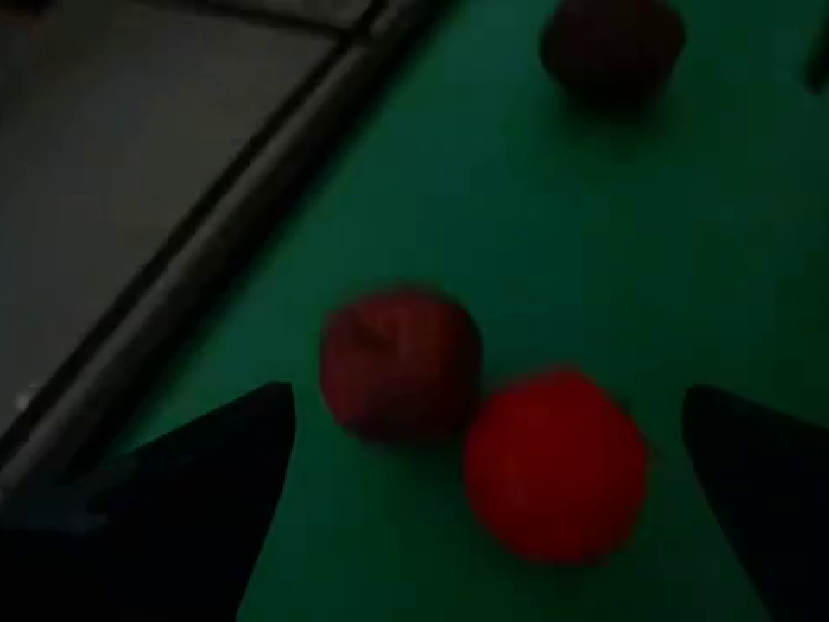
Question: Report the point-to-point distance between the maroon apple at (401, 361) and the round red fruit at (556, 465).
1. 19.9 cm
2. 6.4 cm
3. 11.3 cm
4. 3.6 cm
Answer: 2

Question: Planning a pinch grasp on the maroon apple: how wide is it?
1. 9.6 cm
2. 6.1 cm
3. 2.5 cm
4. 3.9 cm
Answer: 2

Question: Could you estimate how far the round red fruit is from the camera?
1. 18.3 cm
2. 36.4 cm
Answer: 1

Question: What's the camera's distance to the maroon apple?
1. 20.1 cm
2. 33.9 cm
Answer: 1

